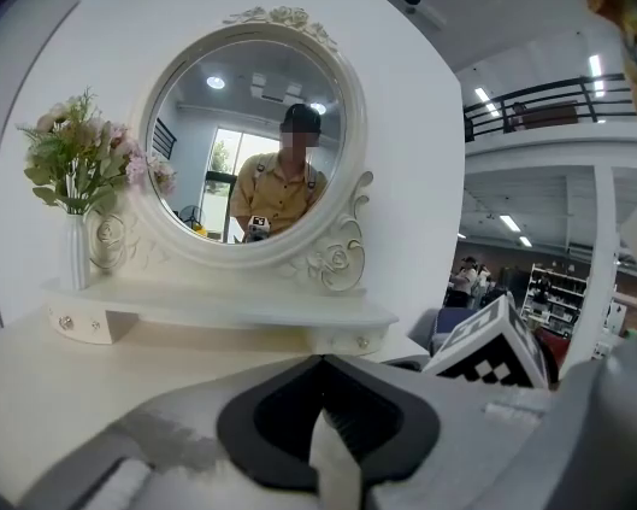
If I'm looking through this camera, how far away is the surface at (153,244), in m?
Roughly 0.282 m from the viewpoint.
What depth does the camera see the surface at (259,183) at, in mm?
365 mm or so.
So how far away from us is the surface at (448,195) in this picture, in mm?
Depth: 618 mm.
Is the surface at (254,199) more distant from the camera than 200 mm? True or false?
True.
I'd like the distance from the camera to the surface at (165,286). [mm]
Around 299 mm.
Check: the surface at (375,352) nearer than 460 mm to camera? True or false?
True.
